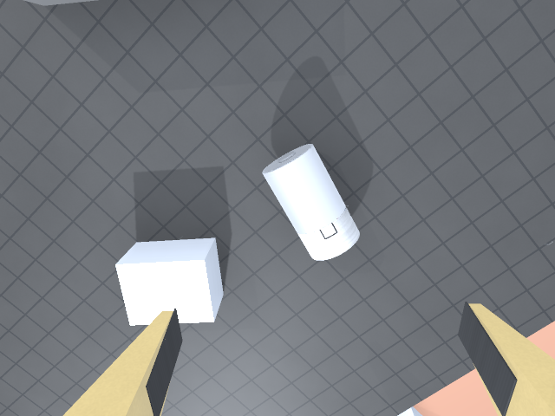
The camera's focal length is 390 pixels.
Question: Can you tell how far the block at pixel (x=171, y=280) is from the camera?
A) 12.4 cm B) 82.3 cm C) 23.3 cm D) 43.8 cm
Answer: C

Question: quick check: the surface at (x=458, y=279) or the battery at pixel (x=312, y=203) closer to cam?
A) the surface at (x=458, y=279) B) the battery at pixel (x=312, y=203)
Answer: B

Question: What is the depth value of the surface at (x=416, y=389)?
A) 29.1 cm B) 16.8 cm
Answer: A

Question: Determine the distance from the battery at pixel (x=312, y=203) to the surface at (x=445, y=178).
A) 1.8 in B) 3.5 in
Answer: B

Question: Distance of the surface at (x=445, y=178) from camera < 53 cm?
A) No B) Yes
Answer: B

